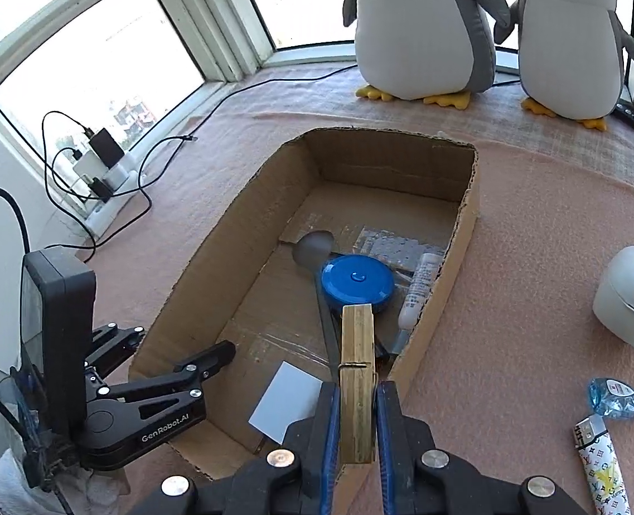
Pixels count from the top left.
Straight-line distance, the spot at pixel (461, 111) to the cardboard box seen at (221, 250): 303 millimeters.
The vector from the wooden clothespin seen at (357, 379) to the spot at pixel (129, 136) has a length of 660 millimeters.
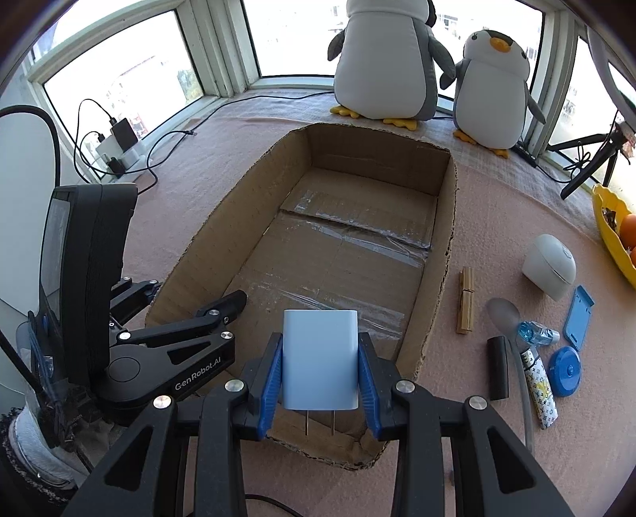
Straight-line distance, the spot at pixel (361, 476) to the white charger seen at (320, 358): 114 millimeters.
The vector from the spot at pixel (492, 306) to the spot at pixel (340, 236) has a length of 157 millimeters.
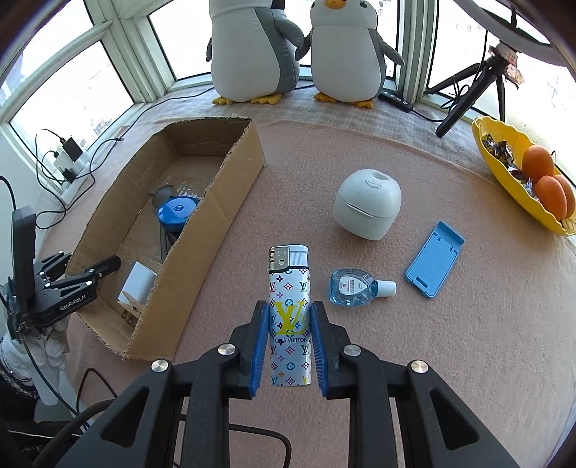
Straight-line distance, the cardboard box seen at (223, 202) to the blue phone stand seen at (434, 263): 205 millimeters.
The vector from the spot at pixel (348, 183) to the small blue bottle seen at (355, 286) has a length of 82 millimeters.
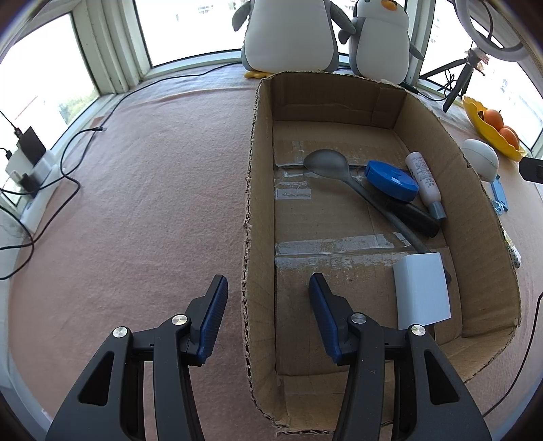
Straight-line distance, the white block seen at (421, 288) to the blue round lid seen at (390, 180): 79 millimeters.
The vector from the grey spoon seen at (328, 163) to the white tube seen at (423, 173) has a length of 94 millimeters.
